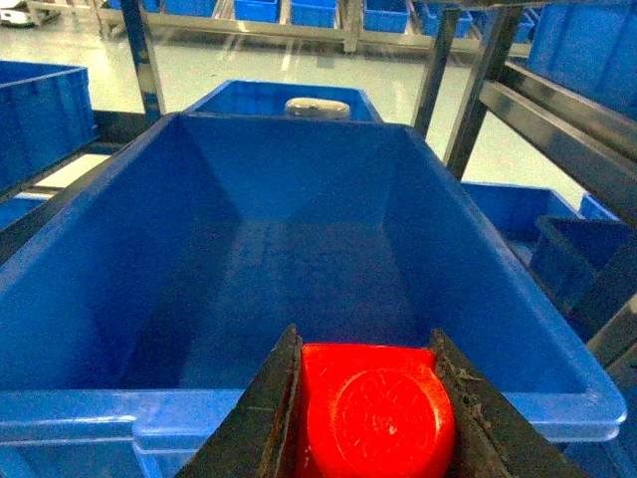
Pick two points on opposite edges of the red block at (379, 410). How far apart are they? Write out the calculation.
True size ≈ 2.8 cm
Endpoints: (303, 410), (452, 410)
Size in pixels = 452 - 303 = 149 px
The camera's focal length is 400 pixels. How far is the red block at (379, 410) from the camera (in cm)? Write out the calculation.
Depth = focal length · true size / size in pixels = 400 · 2.8 / 149 = 7.5 cm
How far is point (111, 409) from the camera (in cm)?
17.3
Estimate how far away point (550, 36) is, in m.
0.893
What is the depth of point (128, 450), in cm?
18.8
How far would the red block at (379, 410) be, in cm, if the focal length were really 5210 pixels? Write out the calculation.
Depth = focal length · true size / size in pixels = 5210 · 2.8 / 149 = 97.9 cm
